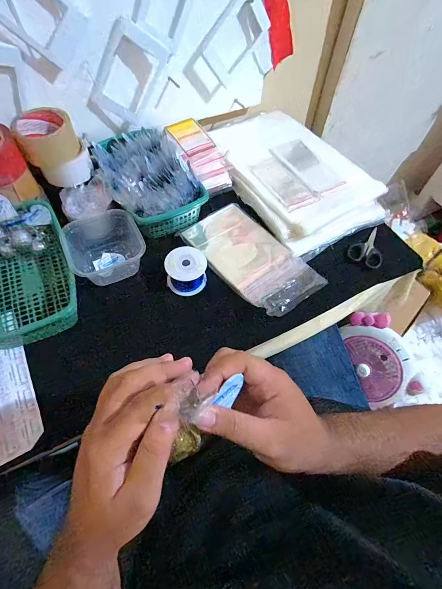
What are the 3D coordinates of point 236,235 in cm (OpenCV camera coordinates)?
(3.1, -12.2, 63.5)

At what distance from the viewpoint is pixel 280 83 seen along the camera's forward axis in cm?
86.6

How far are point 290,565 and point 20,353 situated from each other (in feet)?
1.431

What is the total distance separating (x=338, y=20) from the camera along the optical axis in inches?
27.78

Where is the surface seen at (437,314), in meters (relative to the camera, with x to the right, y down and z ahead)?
(0.742, 0.067, 1.055)

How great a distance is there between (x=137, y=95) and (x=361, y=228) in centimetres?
51.1

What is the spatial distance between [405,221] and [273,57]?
2.325 feet

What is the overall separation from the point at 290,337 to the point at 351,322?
0.456 meters

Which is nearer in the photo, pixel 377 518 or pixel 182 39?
pixel 377 518

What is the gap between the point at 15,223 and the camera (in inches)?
19.44

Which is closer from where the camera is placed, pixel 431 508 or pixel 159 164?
pixel 431 508

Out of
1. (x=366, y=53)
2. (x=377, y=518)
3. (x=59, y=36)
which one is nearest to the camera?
(x=377, y=518)

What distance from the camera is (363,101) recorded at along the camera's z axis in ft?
4.325

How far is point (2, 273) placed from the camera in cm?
51.9

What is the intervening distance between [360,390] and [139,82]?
698mm

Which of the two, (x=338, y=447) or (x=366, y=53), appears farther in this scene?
(x=366, y=53)

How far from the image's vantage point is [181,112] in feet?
2.201

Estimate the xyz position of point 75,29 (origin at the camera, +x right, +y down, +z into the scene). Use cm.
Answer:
(-23.1, -41.8, 48.5)

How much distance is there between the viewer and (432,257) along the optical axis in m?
1.029

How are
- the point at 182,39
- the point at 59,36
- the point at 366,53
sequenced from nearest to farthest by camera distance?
the point at 59,36 < the point at 182,39 < the point at 366,53

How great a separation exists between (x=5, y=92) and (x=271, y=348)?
617 millimetres

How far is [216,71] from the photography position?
0.628 m

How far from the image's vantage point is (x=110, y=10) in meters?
0.486
